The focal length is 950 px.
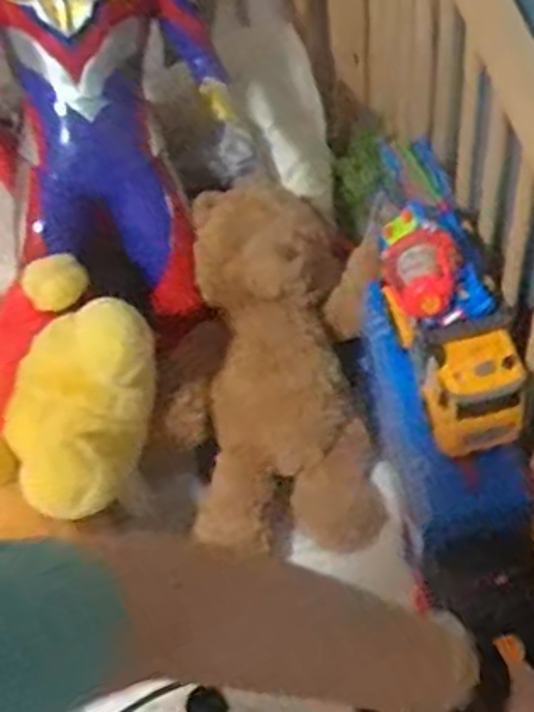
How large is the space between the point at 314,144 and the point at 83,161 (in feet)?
1.033

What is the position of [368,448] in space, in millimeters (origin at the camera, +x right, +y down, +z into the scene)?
(102, 92, 932)

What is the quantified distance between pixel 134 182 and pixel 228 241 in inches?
3.95

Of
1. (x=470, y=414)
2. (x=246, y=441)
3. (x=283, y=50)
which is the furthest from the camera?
(x=283, y=50)

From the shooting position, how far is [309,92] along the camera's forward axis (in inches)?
43.48

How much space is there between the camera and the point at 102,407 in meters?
0.835

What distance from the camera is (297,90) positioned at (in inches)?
42.83

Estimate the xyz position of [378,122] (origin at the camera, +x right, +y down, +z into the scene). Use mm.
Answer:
(139, -282, 1178)

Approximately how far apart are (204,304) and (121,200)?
12.3 centimetres

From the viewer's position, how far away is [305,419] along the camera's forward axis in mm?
896

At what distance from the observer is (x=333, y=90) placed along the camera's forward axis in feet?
4.022

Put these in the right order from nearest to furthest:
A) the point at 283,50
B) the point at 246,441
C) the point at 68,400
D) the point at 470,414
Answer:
the point at 470,414 < the point at 68,400 < the point at 246,441 < the point at 283,50

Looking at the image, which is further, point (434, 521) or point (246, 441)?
point (246, 441)

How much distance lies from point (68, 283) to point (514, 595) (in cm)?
46.0

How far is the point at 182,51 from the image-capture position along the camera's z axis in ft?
3.123

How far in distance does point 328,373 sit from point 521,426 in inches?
8.88

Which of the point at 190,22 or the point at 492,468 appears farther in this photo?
the point at 190,22

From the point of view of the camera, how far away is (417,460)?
808 millimetres

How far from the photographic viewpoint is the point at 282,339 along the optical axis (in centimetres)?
88.8

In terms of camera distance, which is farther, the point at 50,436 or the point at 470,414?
the point at 50,436

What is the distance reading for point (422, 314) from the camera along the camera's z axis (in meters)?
0.737

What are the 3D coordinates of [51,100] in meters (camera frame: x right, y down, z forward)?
(-0.186, -0.221, 0.877)

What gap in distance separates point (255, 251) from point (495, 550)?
0.360m
